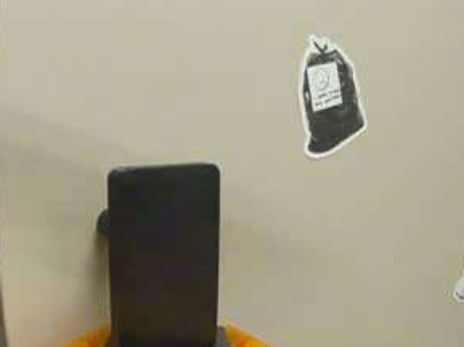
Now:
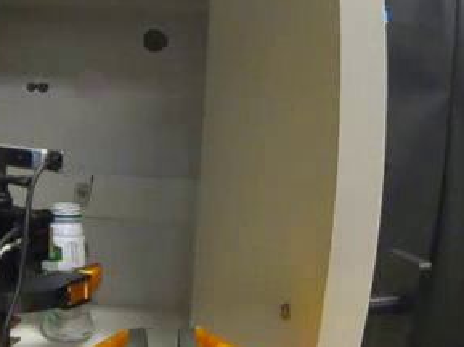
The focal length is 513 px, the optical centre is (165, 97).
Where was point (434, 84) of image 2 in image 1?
out of view
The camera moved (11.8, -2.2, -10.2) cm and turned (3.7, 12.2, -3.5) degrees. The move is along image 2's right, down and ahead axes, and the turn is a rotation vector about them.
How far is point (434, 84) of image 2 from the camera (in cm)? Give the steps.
In image 1: out of view, so can't triangulate
Depth by eye ~ 101.6 cm
